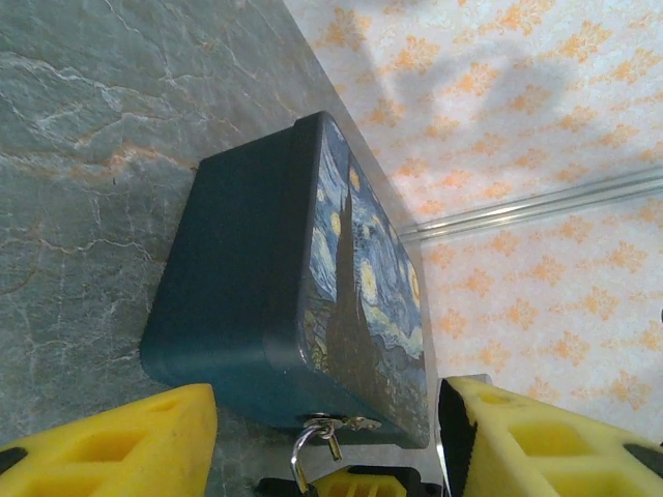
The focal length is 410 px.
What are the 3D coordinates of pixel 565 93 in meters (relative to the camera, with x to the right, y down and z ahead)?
(0.328, -0.214, 0.554)

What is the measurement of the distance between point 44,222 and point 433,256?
78.7 cm

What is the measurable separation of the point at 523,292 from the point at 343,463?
22.64 inches

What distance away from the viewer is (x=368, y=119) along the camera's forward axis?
0.58 metres

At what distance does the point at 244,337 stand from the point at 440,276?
2.432ft

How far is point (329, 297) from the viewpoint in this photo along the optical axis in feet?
0.51

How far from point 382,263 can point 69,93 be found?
167 mm

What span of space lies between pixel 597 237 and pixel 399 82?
1.589 feet

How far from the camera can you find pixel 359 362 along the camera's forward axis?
0.17m

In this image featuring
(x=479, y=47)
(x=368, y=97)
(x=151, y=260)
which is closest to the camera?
(x=151, y=260)

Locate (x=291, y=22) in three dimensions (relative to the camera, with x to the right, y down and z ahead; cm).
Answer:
(-3.5, -22.6, 40.2)

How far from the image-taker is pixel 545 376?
0.68 metres

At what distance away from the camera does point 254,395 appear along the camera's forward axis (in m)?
0.17

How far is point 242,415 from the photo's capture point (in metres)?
0.20

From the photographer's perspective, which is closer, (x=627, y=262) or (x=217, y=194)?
(x=217, y=194)

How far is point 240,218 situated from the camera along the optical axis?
0.17m

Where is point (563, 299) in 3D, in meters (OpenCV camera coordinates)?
(0.419, 0.089, 0.717)

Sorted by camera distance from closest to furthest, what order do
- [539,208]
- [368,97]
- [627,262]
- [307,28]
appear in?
[307,28] → [368,97] → [627,262] → [539,208]

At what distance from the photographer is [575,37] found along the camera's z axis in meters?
0.48

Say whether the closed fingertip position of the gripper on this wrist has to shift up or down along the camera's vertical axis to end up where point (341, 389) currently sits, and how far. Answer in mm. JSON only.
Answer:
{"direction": "down", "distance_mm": 18}

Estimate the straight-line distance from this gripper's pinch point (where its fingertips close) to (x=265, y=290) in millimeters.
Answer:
59

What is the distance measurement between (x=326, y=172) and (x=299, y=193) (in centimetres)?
2.1

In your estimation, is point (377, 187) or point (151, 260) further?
point (377, 187)

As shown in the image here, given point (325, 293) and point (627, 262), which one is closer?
point (325, 293)

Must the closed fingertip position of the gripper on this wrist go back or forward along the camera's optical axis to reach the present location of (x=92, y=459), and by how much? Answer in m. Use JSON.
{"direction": "back", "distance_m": 0.023}

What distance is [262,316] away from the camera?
139 millimetres

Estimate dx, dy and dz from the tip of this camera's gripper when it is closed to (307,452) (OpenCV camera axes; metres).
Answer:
(-0.014, 0.096, 0.167)
